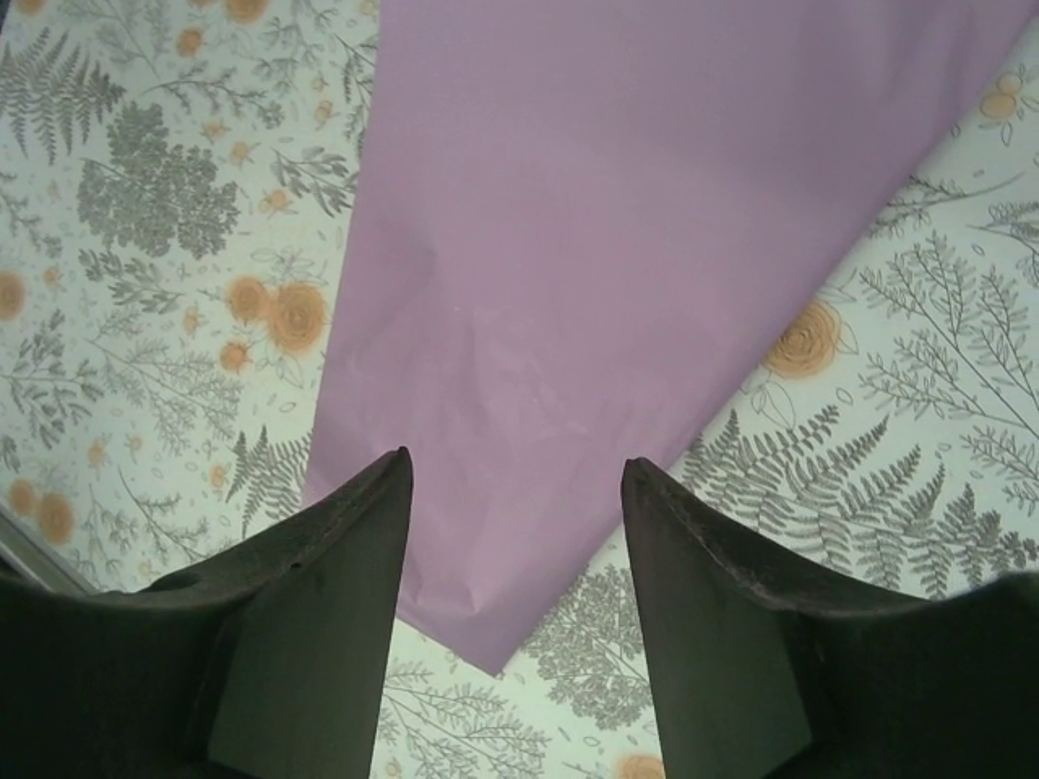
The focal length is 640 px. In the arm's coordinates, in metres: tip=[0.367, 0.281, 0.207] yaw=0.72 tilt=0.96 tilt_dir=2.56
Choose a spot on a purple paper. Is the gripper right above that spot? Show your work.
Purple paper: at (614, 187)
Going straight down, the gripper lands at: (643, 443)
Offset right in the picture ≈ -0.013 m
Offset up in the picture ≈ 0.125 m
Picture right, in the arm's axes = (cos(yaw), sin(yaw)) = (cos(0.72), sin(0.72)) = (0.752, 0.659)
Picture up, in the arm's axes = (-sin(yaw), cos(yaw)) = (-0.659, 0.752)
Move = offset right * picture right + offset up * picture up = -0.013 * (0.752, 0.659) + 0.125 * (-0.659, 0.752) = (-0.092, 0.085) m
Goal = tip + move = (0.367, 0.281) + (-0.092, 0.085) = (0.275, 0.366) m
Distance to move = sqrt((-0.092)^2 + 0.085^2) = 0.125 m
Lined up (within 0.02 m)? 0.125 >= 0.02, so no
